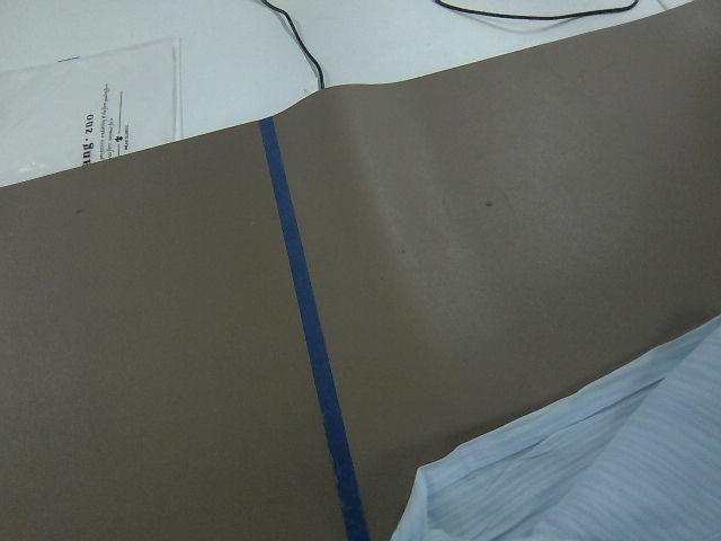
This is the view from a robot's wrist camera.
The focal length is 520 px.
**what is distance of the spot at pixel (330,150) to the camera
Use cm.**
34.9 cm

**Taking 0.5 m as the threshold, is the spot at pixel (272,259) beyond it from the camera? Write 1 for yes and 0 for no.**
0

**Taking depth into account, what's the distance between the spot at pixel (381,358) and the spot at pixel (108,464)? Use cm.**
15.2 cm

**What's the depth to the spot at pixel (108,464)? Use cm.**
27.1 cm

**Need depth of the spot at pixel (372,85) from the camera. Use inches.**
14.5 in

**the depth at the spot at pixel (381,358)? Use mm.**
282 mm

